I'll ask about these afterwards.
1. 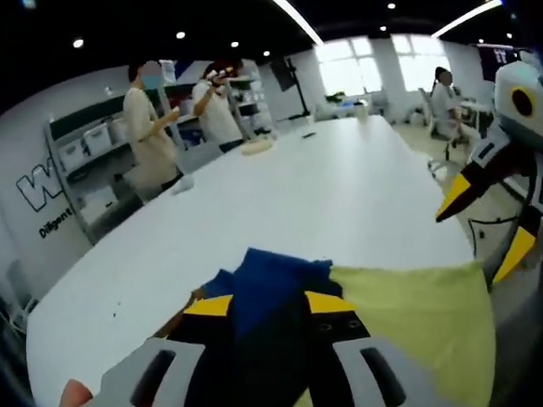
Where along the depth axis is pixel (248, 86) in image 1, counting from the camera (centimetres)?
413.8
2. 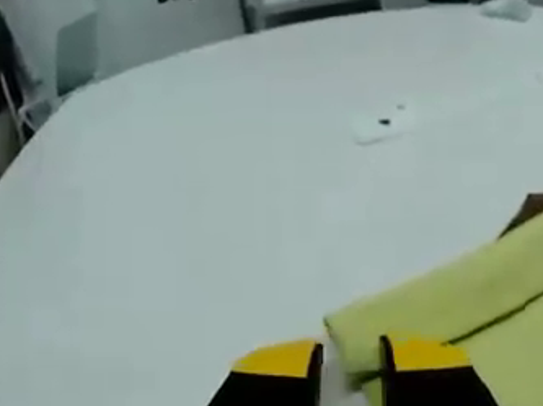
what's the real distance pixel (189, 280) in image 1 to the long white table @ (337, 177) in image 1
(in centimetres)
45.0
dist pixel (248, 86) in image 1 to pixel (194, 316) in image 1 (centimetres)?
498.1
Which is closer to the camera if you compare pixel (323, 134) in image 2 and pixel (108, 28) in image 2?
pixel (323, 134) in image 2
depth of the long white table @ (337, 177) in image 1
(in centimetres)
53.1
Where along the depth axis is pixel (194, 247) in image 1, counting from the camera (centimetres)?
41.7
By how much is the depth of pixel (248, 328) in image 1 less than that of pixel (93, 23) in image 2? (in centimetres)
124.5
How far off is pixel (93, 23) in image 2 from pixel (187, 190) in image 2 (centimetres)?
173.9
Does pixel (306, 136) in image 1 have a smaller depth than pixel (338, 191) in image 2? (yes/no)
no
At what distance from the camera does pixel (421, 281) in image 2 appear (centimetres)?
12.7
